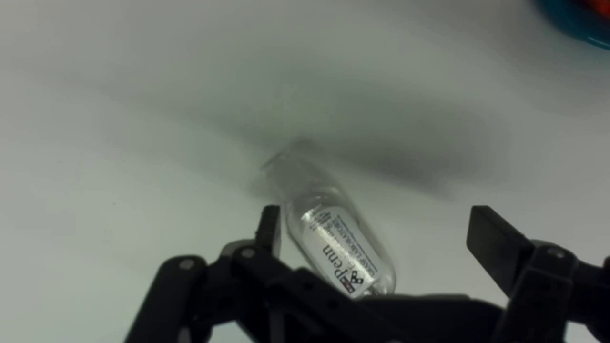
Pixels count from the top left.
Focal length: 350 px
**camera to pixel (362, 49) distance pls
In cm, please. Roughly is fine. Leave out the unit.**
18

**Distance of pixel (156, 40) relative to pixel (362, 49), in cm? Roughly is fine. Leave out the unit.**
11

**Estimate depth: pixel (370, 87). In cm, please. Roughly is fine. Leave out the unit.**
18

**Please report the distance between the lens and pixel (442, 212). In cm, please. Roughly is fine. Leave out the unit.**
19

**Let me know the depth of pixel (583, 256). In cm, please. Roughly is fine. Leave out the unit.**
20

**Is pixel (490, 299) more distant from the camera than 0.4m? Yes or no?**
No.

